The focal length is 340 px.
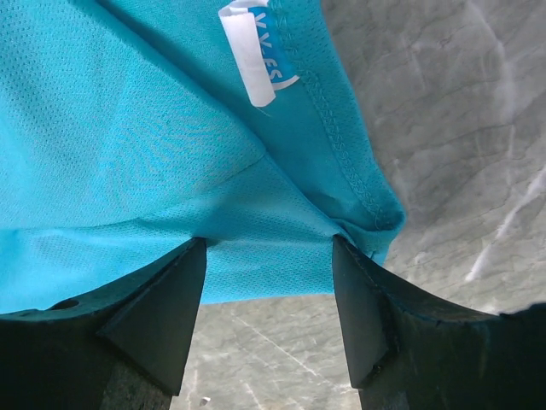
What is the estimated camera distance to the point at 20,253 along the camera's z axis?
0.570 feet

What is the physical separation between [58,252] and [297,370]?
0.554 feet

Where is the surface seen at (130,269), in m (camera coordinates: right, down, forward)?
(-0.075, 0.033, 0.168)

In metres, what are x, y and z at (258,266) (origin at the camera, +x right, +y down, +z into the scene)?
(-0.010, 0.030, 0.159)

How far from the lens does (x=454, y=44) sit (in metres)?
0.097

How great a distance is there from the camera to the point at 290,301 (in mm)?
185

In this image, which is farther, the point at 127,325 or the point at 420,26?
the point at 420,26

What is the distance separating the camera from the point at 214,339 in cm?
22.2

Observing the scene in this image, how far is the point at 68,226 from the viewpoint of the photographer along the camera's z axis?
0.156 meters

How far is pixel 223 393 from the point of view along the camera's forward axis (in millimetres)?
278

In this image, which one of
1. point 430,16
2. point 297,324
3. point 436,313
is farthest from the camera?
point 297,324

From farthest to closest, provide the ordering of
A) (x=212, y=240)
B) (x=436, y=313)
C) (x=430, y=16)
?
(x=212, y=240), (x=430, y=16), (x=436, y=313)

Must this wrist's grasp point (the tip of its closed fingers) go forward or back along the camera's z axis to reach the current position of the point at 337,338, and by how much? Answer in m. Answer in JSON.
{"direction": "forward", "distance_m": 0.054}

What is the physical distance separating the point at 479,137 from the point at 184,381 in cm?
27.3

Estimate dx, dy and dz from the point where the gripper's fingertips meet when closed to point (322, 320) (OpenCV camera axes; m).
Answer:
(0.030, 0.049, 0.044)

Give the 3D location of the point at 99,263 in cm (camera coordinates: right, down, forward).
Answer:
(-9.2, 3.1, 17.1)

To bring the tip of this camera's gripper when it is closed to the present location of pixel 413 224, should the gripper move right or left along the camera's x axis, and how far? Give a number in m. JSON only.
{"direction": "right", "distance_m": 0.061}

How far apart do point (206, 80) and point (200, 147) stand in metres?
0.024

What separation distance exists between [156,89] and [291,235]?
2.99 inches

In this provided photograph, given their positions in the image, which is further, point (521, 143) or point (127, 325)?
point (521, 143)

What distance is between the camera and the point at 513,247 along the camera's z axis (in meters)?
0.142

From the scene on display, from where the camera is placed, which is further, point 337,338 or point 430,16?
point 337,338

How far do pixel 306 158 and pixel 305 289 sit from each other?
0.232ft

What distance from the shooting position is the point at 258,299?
18.7 centimetres

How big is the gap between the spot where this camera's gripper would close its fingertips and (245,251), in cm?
1.2

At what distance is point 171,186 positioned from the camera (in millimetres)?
136

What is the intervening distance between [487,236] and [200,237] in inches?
4.80
